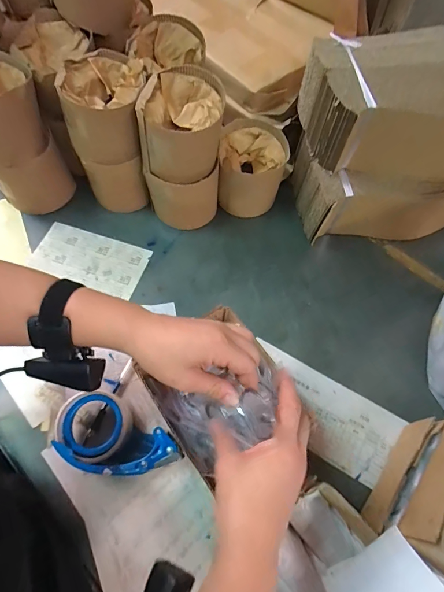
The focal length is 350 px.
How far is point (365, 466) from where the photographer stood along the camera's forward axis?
0.462 meters

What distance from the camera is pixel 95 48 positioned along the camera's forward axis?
20.06 inches

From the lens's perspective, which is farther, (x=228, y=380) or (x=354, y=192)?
(x=354, y=192)

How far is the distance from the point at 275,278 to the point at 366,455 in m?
0.287

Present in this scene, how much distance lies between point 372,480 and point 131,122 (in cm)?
57.8

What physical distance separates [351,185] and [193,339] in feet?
1.247

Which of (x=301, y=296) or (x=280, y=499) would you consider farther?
(x=301, y=296)

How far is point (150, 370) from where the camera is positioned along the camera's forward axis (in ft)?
0.995

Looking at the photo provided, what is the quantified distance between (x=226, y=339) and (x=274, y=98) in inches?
19.83

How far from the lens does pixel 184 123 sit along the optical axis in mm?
484

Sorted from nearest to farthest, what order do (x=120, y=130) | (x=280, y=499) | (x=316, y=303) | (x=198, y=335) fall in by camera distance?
1. (x=280, y=499)
2. (x=198, y=335)
3. (x=120, y=130)
4. (x=316, y=303)

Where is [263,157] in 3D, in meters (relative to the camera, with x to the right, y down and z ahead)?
(0.070, -0.235, 0.590)

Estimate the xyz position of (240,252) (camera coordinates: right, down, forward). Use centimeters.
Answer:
(3.2, -7.5, 59.6)

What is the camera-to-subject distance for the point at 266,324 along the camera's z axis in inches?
21.73

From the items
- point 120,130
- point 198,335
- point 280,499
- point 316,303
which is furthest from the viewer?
point 316,303

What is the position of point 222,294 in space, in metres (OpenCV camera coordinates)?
(0.001, -0.002, 0.573)

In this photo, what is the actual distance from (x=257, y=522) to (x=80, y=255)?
0.496 metres

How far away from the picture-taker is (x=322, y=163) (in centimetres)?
54.4

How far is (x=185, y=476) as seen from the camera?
0.448 m

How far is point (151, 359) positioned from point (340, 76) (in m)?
0.457

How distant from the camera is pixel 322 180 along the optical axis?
54.6cm

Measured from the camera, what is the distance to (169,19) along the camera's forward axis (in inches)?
20.72

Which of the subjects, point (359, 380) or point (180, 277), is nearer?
point (359, 380)
